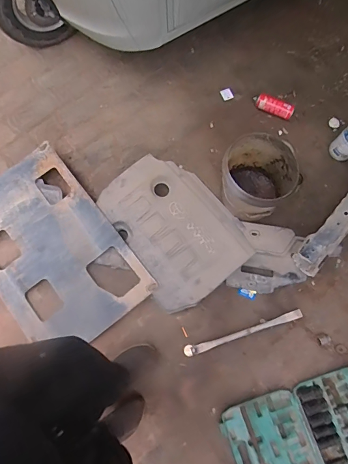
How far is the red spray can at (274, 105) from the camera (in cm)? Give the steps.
Endpoints: (255, 99), (293, 113)
Physical size ~ 16.8 cm
Apparent size = sqrt((293 - 255)**2 + (113 - 99)**2) = 40 px
Focal length ~ 360 px
Distance from the camera = focal length * physical size / apparent size = 360 * 16.8 / 40 = 151.2 cm
